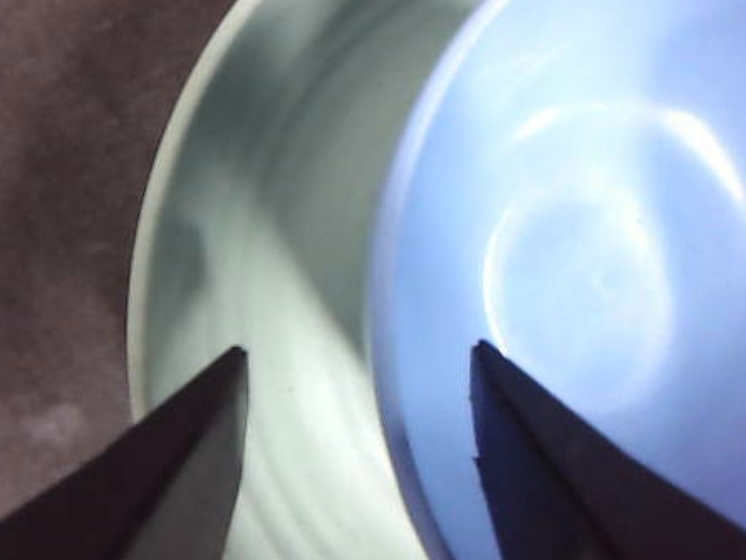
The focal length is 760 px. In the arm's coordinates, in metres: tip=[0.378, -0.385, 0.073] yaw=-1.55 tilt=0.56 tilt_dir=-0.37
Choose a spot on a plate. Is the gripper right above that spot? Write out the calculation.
Plate: at (255, 225)
Going straight down, the gripper lands at: (368, 366)
Offset right in the image ≈ -0.015 m
Offset up in the image ≈ 0.025 m
Image right, in the arm's axes = (cos(yaw), sin(yaw)) = (cos(-1.55), sin(-1.55)) = (0.021, -1.000)
Image up, in the arm's axes = (-sin(yaw), cos(yaw)) = (1.000, 0.021)
Move = offset right * image right + offset up * image up = -0.015 * (0.021, -1.000) + 0.025 * (1.000, 0.021) = (0.025, 0.016) m
Target = tip + move = (0.378, -0.385) + (0.025, 0.016) = (0.403, -0.369) m
Distance to move = sqrt(0.025^2 + 0.016^2) = 0.030 m
Lined up (within 0.02 m)? 0.030 >= 0.02, so no
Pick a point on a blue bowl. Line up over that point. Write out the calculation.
Blue bowl: at (636, 195)
Going straight down, the gripper lands at: (368, 366)
Offset right in the image ≈ 0.069 m
Offset up in the image ≈ 0.034 m
Image right, in the arm's axes = (cos(yaw), sin(yaw)) = (cos(-1.55), sin(-1.55)) = (0.021, -1.000)
Image up, in the arm's axes = (-sin(yaw), cos(yaw)) = (1.000, 0.021)
Move = offset right * image right + offset up * image up = 0.069 * (0.021, -1.000) + 0.034 * (1.000, 0.021) = (0.035, -0.068) m
Target = tip + move = (0.378, -0.385) + (0.035, -0.068) = (0.413, -0.453) m
Distance to move = sqrt(0.035^2 + (-0.068)^2) = 0.076 m
Already lined up (within 0.02 m)? 0.076 >= 0.02, so no
